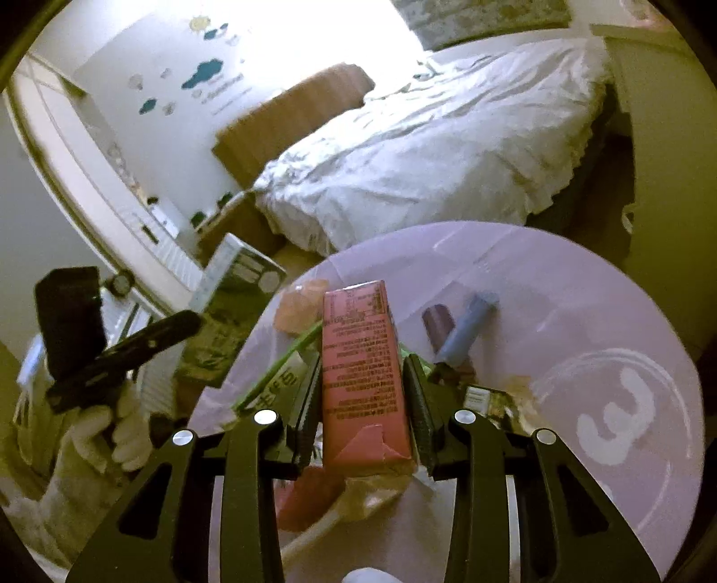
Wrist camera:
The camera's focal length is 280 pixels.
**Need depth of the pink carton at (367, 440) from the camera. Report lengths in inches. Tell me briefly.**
In this image, the depth of the pink carton at (367, 440) is roughly 3.4 inches.

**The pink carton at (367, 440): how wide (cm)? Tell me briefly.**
The pink carton at (367, 440) has a width of 3.0 centimetres.

